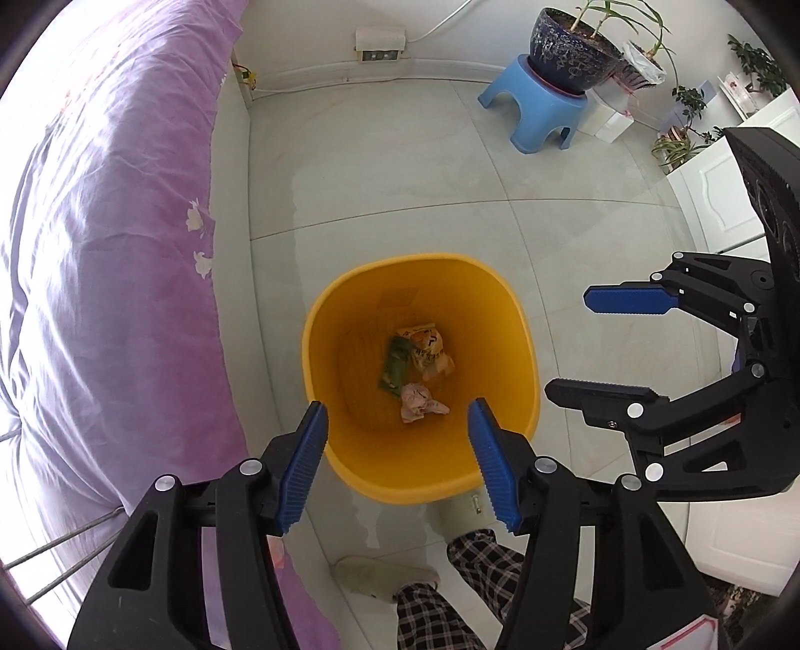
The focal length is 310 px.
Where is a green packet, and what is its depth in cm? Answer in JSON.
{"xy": [394, 362], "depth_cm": 46.9}
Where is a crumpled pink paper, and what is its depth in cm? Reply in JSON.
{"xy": [420, 404], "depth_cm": 43.3}
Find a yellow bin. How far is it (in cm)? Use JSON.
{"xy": [420, 260], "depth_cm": 27.3}
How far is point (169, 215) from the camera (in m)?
0.202
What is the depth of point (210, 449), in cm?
20.1
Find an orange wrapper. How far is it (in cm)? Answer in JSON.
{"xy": [429, 350], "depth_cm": 45.1}
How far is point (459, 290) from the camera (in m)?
0.338
